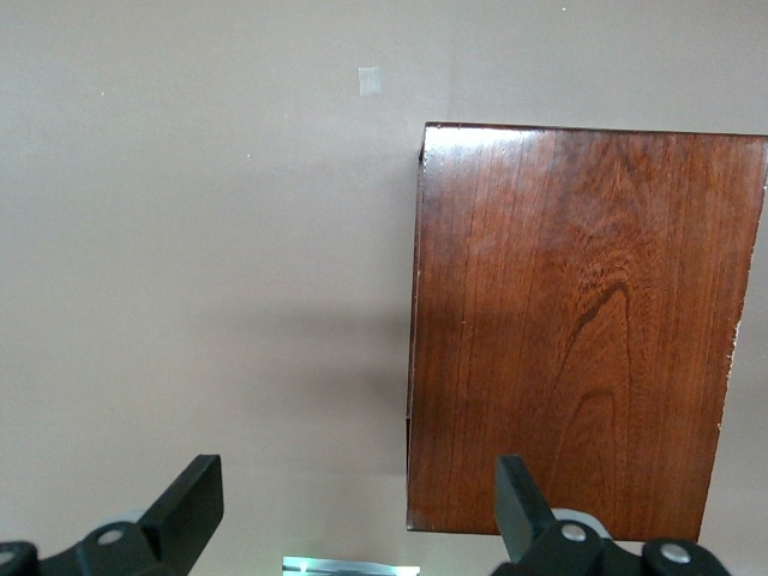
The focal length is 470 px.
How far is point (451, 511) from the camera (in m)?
0.400
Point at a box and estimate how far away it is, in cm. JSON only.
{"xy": [576, 324], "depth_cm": 36.7}
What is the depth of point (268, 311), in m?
0.587
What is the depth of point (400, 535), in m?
0.641
